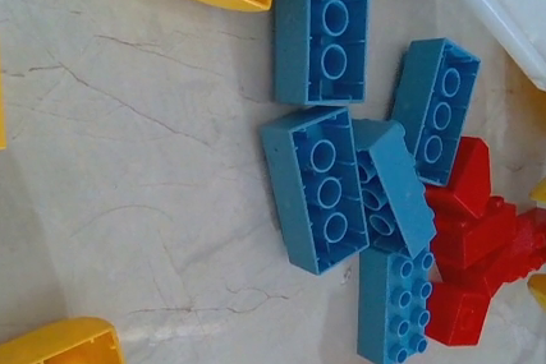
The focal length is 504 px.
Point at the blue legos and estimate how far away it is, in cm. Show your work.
Location: (320, 188)
Edge pixels: (275, 199), (359, 181)
Size in the image = sqrt((359 - 275)**2 + (199 - 181)**2) = 86 px
Real size ~ 3.7 cm
Distance = focal length * real size / size in the image = 504 * 3.7 / 86 = 21.7 cm
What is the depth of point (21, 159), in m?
0.158
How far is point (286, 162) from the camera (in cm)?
19.5
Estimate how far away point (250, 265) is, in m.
0.219
